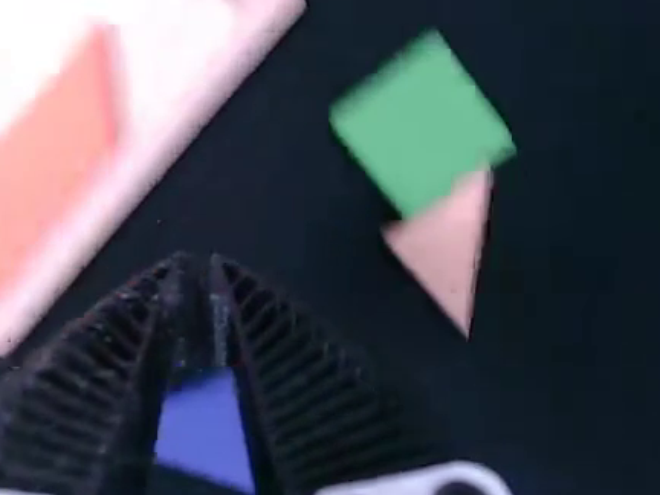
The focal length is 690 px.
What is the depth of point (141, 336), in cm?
10.7
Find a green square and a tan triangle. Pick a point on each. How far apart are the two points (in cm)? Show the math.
Green square: pixel (422, 122), depth: about 18.0 cm
Tan triangle: pixel (446, 249), depth: about 18.7 cm
Offset in the image plane: about 3.5 cm
Depth offset = 18.7 - 18.0 = 0.7 cm
Distance = sqrt(offset in the image plane^2 + depth offset^2) = sqrt(3.5^2 + 0.7^2) = 3.6 cm
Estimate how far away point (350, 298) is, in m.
0.20
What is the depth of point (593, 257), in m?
0.20
